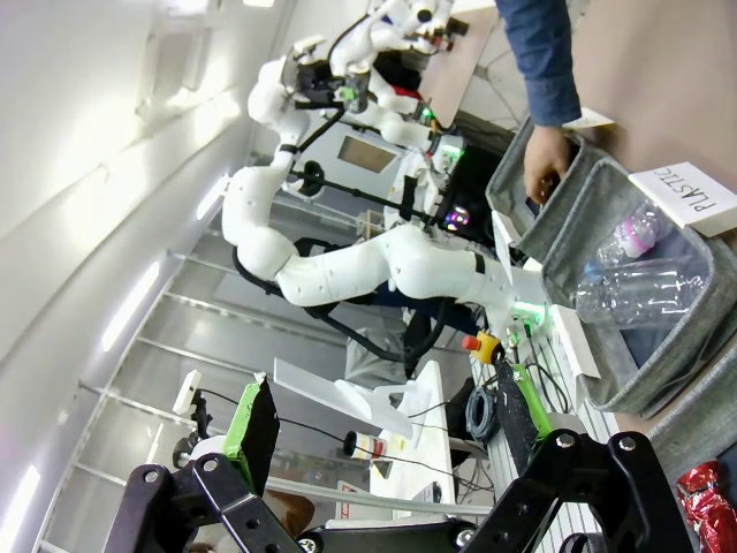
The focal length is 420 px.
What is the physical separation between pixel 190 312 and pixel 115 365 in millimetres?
819

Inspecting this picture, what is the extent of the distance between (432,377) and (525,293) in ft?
1.635

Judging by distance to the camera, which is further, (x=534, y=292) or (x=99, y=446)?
(x=99, y=446)

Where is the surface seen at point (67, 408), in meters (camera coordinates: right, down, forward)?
(-1.948, 0.790, 2.221)

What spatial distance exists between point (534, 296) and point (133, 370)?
2.826 meters

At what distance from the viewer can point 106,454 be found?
2.168 metres

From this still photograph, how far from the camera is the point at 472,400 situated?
3.418 feet

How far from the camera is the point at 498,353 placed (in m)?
0.928

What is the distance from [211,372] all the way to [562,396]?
271.8 centimetres

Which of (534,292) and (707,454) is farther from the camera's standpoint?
(534,292)

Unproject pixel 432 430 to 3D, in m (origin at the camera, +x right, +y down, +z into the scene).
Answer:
(0.187, 0.375, 1.061)

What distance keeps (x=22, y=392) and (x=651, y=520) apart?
8.669 ft

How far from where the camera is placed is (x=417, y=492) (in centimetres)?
102.6

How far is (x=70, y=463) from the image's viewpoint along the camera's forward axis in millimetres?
1979

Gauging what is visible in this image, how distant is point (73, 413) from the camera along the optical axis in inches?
88.22

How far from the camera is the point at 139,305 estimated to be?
118.81 inches

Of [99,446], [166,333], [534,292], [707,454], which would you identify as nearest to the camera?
[707,454]

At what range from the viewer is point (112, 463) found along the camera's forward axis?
214.3 cm

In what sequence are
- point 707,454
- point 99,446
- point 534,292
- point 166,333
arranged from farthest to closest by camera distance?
point 166,333, point 99,446, point 534,292, point 707,454

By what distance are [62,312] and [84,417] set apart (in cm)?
71.6

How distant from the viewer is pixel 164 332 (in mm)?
3036

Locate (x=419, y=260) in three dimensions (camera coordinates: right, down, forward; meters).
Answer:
(0.115, -0.055, 0.824)

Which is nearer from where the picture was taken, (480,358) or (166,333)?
(480,358)
